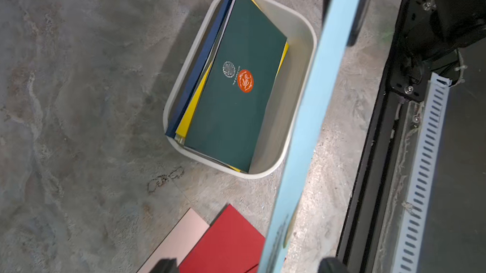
which way do i move the gripper sideways to line up with the storage box at pixel column 292, row 24?
A: left
B: right
-> B
Assuming the fingertips can cover 10 cm in a straight line, is the red envelope at pixel column 218, row 269 close enough for them to reach?
A: Yes
B: No
-> B
Judging by the image, which way, down or up, should the red envelope at pixel column 218, row 269 go to reach the storage box at pixel column 292, row 24?
A: down
B: up
-> B
